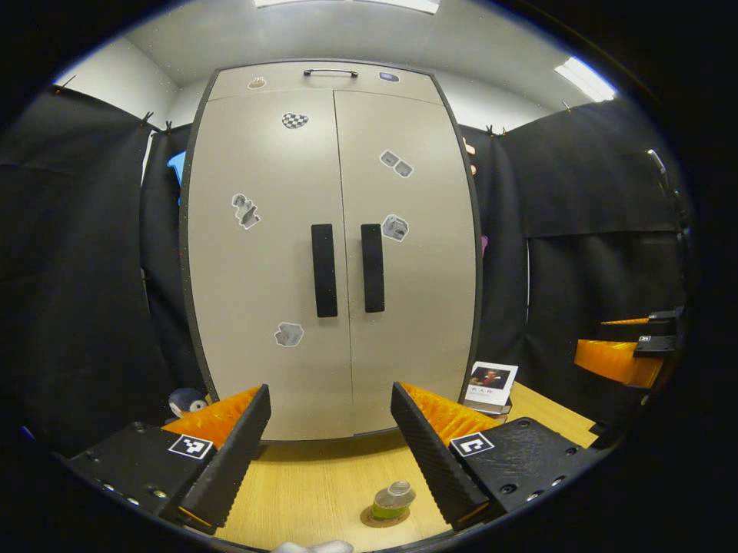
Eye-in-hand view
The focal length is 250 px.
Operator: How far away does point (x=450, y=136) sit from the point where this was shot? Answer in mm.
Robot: 388 millimeters.
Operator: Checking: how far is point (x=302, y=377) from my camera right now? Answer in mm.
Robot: Roughly 359 millimeters from the viewpoint.
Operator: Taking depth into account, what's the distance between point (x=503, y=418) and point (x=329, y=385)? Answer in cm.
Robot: Just about 49.4 centimeters.
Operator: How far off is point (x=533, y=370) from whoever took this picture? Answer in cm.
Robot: About 107.8 centimeters.
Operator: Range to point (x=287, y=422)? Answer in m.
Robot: It's 0.362 meters away.
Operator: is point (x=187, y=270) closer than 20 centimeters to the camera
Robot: no
